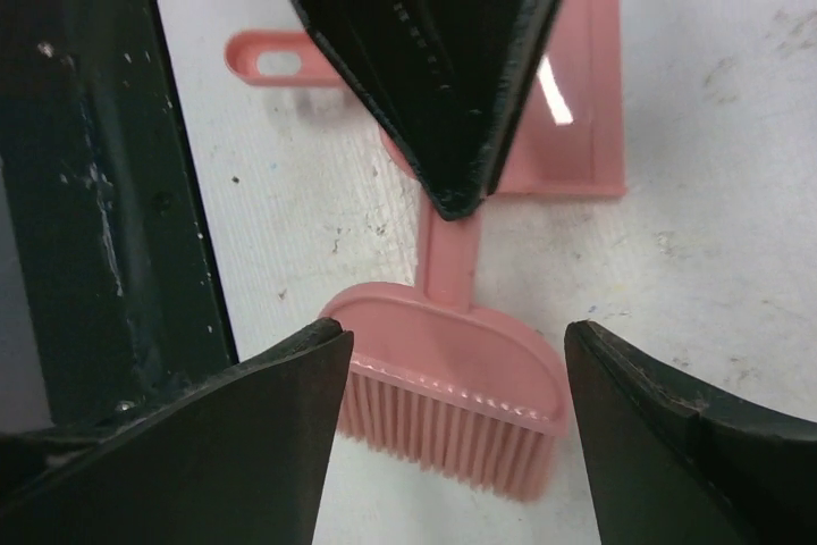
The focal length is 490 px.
Question: Give the distance from the end effector fingertips to the dustpan near (x=566, y=156). Roughly is fine.
Answer: approx. 15 cm

Question: What's the range from the camera to the pink hand brush? Roughly is fine.
Answer: approx. 21 cm

